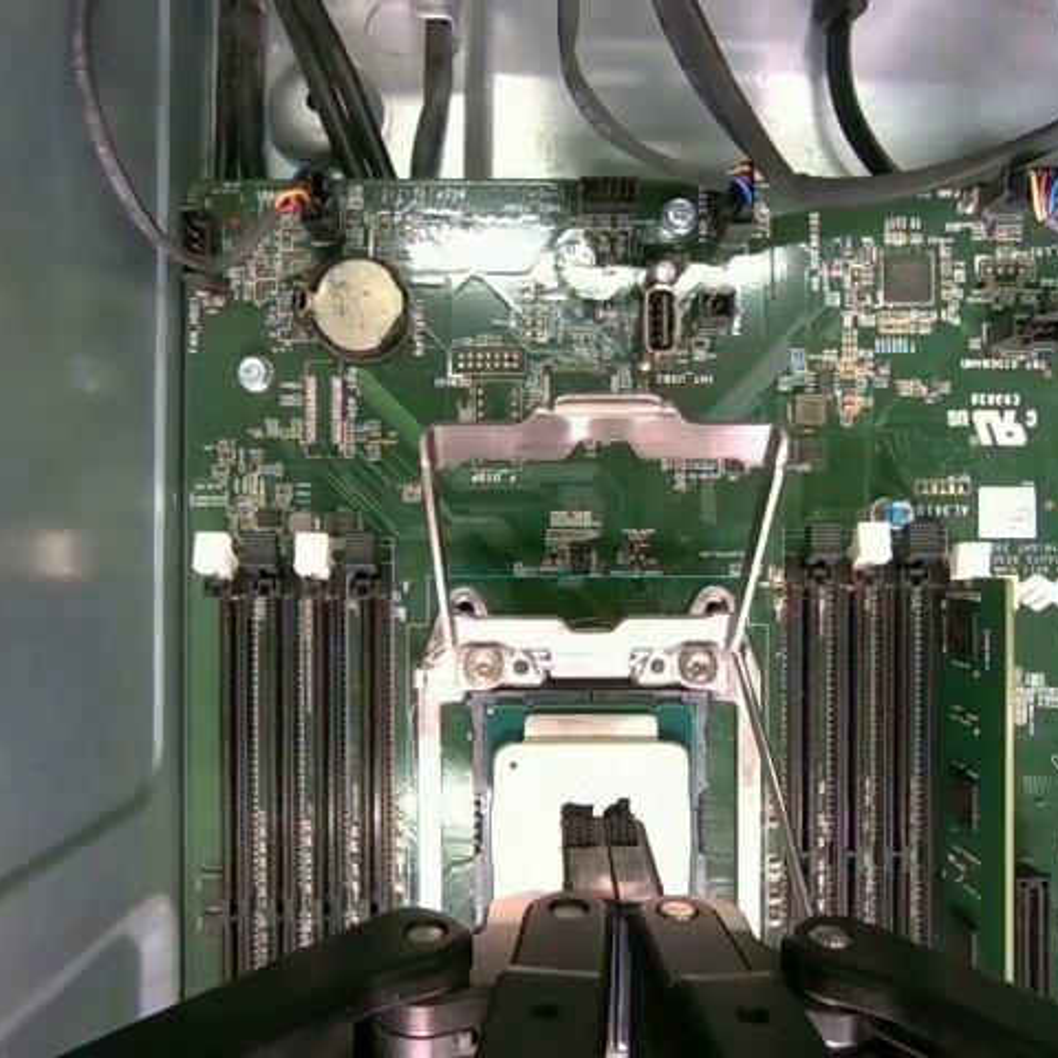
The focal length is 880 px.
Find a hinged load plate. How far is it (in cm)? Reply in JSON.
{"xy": [600, 437], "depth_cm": 14.4}
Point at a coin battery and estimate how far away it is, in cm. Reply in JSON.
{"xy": [358, 307], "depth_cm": 19.0}
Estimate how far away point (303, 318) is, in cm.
18.9
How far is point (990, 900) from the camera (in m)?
0.170
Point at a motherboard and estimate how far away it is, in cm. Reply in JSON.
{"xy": [580, 333], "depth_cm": 19.7}
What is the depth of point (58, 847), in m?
0.149
